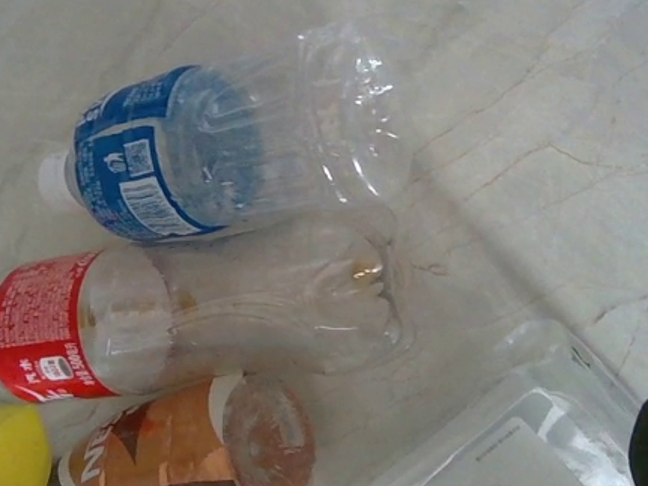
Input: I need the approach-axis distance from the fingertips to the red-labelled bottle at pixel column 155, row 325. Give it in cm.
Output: Around 11.4 cm forward.
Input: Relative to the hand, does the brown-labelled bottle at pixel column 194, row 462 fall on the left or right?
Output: Hmm, left.
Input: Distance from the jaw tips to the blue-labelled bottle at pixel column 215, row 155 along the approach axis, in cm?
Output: It's 11.7 cm.
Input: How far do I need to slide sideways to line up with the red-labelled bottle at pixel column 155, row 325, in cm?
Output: It comes to 6.9 cm left.
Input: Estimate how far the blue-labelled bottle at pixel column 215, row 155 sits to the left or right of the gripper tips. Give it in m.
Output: Roughly 0.040 m left.
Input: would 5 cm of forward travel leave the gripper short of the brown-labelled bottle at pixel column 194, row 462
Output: yes
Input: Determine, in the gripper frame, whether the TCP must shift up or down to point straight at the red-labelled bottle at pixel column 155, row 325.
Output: To aim directly at the red-labelled bottle at pixel column 155, row 325, the end effector must shift, in its own frame, down.
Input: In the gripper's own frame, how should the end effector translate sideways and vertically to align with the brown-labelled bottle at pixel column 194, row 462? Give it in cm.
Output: Move the gripper 4.9 cm left and 9.7 cm down.
